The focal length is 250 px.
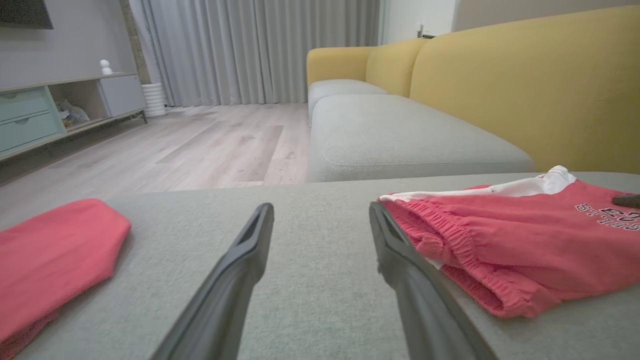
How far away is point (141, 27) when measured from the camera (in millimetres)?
2899

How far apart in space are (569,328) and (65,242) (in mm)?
435

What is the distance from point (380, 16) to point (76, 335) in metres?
3.739

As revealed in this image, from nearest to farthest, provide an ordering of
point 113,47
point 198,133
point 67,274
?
point 67,274 → point 198,133 → point 113,47

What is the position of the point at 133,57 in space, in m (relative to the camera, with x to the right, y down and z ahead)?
(-2.058, -1.477, 2.609)

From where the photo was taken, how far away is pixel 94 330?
0.174m

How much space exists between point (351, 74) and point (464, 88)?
1.805 m

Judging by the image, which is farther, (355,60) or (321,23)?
(321,23)

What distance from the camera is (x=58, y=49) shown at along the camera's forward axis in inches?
73.38

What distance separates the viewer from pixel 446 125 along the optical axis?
760 millimetres

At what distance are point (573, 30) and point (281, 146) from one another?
4.861 ft

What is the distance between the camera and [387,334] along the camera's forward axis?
165 millimetres

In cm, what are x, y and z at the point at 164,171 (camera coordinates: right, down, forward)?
(-89.7, -10.9, 139.2)

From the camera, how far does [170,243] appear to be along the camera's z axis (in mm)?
261

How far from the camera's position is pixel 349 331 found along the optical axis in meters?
0.168

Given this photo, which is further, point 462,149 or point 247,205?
point 462,149

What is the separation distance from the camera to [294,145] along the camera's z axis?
174.3 cm
